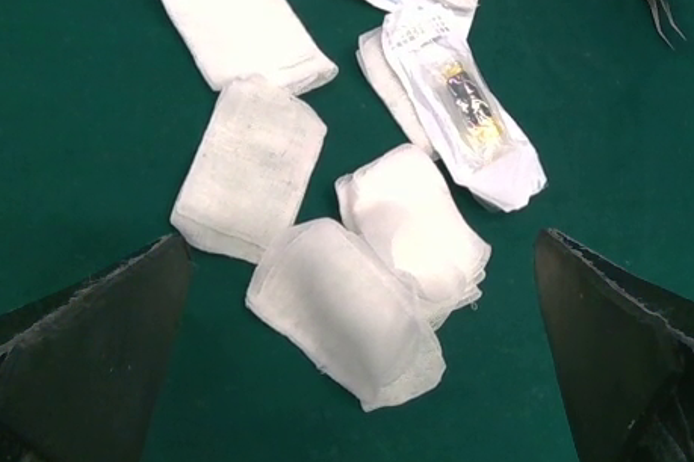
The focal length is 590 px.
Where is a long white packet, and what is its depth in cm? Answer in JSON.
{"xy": [483, 147], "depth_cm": 29.0}
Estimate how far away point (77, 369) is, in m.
0.09
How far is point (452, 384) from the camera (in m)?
0.25
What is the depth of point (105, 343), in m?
0.10
